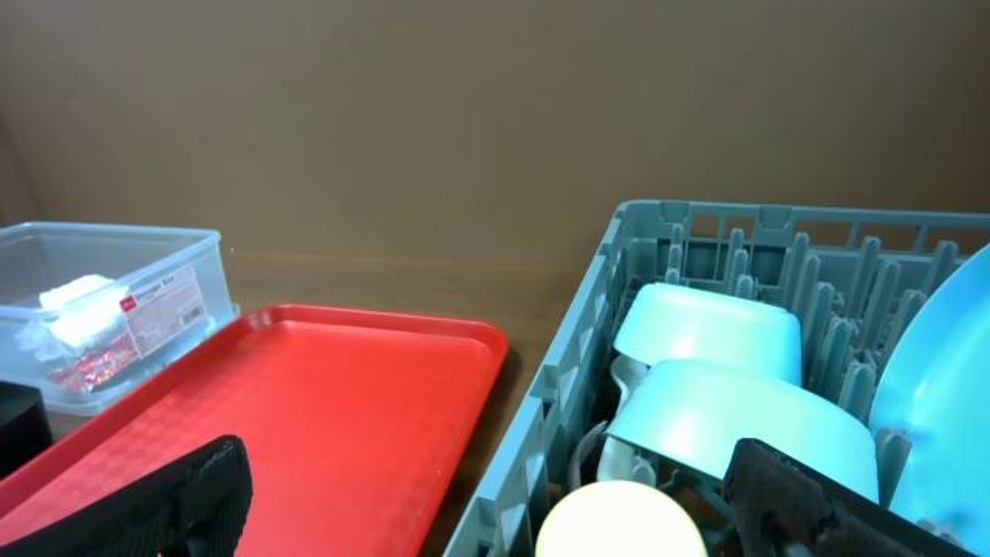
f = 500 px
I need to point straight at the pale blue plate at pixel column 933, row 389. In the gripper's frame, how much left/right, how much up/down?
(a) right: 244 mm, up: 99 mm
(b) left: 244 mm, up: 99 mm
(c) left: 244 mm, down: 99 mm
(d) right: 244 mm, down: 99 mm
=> (d) right: 244 mm, down: 99 mm
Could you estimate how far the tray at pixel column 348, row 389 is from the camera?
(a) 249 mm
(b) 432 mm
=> (b) 432 mm
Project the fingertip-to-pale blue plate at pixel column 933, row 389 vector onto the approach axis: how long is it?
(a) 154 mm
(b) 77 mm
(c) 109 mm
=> (a) 154 mm
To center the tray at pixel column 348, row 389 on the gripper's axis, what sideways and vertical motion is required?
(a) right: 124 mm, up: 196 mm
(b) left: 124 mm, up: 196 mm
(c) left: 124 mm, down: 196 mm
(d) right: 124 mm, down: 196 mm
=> (c) left: 124 mm, down: 196 mm
